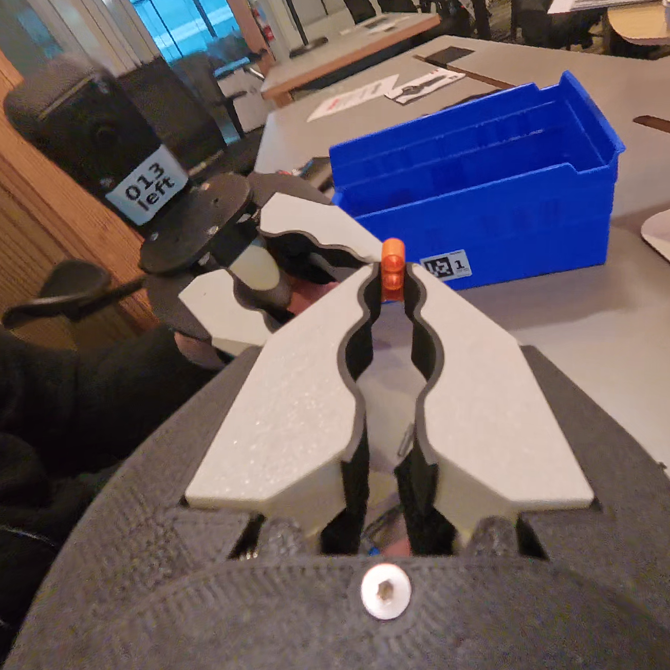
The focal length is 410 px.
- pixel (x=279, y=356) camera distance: 9.4 centimetres
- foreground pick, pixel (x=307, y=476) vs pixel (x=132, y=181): Pixel (x=307, y=476)
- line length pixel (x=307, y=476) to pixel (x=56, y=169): 67.6 centimetres
